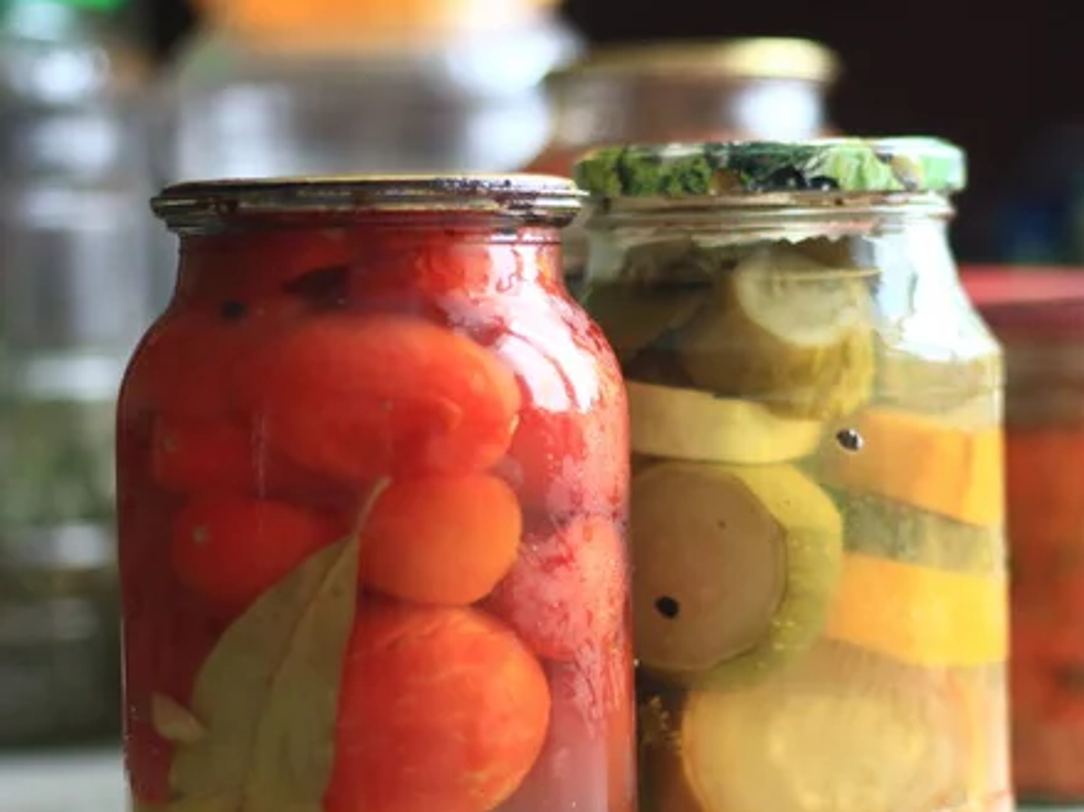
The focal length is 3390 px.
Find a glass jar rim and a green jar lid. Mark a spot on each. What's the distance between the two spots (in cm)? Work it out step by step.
Glass jar rim: pixel (369, 198), depth ≈ 69.4 cm
Green jar lid: pixel (774, 169), depth ≈ 73.7 cm
Offset across the image ≈ 8.4 cm
Depth offset = 73.7 − 69.4 = 4.3 cm
Distance = √(offset across the image² + depth offset²) = √(8.4² + 4.3²) = 9.4 cm
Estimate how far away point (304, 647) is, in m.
0.688
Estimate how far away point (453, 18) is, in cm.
112.1
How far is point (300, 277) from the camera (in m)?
0.700
